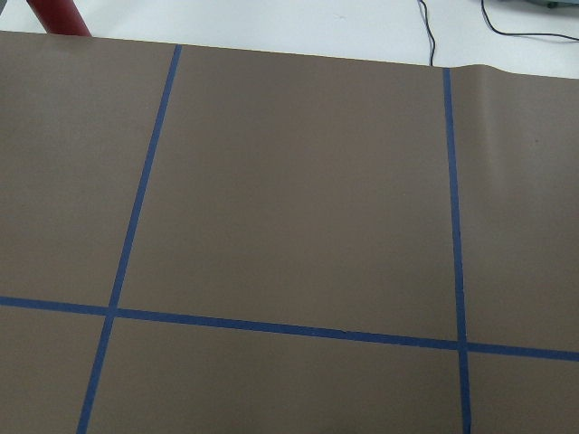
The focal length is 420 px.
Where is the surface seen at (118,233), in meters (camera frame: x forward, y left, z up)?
(0.516, 0.210, -0.018)

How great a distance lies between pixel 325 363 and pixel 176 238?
0.23 metres

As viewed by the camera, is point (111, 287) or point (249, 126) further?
point (249, 126)

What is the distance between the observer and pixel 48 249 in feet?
1.66

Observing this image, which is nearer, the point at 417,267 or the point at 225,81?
the point at 417,267

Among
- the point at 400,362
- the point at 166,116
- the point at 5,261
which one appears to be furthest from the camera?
the point at 166,116

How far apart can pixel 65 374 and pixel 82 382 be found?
0.02 meters

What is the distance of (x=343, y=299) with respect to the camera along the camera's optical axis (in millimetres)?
491

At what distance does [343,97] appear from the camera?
598 millimetres

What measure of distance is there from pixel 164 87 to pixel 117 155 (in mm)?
122

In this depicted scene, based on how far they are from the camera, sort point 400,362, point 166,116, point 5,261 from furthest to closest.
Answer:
point 166,116, point 5,261, point 400,362

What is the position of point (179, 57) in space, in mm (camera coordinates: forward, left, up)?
(619, 162, 239)

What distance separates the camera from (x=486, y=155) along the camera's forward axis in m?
0.57

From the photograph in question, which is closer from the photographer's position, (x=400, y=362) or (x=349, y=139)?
(x=400, y=362)

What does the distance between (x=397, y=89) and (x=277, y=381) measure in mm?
427

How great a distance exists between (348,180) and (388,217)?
0.231 ft

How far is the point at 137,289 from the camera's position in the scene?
1.612 ft

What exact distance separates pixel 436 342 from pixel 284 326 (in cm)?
17.2

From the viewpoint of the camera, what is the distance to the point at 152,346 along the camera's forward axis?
1.534 feet

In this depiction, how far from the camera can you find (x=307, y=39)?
77.2cm

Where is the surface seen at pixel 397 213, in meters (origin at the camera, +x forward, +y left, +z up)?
(0.533, -0.136, 0.007)

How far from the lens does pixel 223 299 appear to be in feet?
1.60

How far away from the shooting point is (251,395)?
0.45 meters
